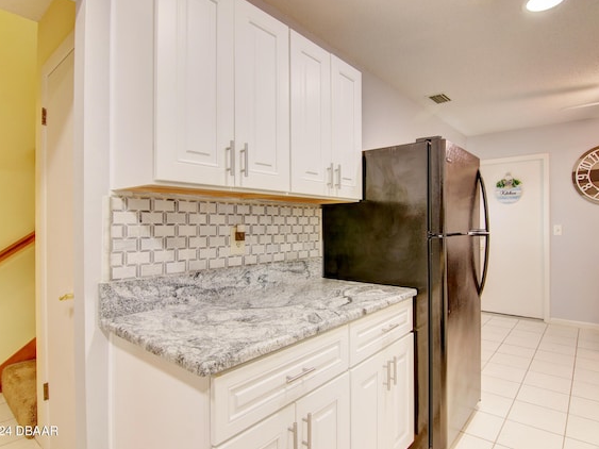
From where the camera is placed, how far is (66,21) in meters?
1.55

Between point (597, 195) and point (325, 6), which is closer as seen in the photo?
point (325, 6)

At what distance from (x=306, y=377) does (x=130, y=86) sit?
116 cm

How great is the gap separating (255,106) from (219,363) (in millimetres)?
975

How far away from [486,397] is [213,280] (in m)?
2.17

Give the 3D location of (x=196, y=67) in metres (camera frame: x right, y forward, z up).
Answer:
(-0.36, 1.18, 0.55)

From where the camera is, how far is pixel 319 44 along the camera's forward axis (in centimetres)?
228

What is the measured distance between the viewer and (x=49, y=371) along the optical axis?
1.78 meters

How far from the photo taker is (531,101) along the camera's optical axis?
10.6 feet

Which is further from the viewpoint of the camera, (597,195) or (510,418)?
(597,195)

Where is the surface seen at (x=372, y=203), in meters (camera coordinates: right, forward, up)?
(0.43, 1.92, 0.12)

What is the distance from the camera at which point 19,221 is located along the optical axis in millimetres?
2660

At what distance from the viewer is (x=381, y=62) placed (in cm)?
252

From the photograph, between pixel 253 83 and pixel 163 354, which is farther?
pixel 253 83

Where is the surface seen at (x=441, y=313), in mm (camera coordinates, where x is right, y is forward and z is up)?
(734, 1701, -459)

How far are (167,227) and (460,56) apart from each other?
7.65 feet

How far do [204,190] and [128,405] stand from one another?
792 mm

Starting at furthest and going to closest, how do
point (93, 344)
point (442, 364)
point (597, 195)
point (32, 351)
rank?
1. point (597, 195)
2. point (32, 351)
3. point (442, 364)
4. point (93, 344)

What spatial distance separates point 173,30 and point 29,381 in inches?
92.0

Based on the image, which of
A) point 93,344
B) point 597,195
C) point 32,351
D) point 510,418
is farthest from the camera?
point 597,195

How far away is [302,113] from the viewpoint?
1569mm

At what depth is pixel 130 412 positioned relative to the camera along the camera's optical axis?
1.16 metres

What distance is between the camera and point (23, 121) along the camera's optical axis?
2.70m
